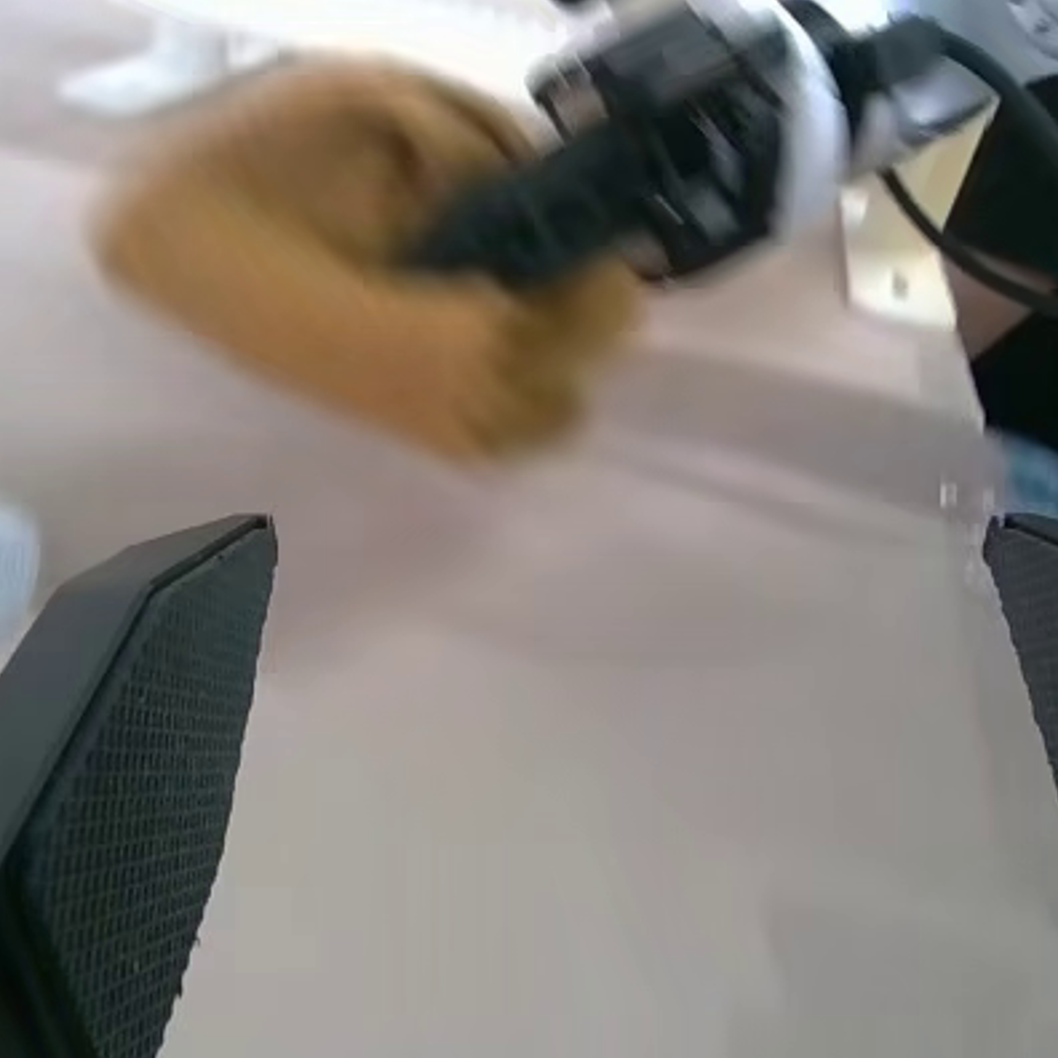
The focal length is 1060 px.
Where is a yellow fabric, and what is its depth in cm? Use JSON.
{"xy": [263, 231], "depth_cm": 22.1}
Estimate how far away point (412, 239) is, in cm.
23.4
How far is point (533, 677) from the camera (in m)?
0.22
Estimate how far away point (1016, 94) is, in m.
0.26
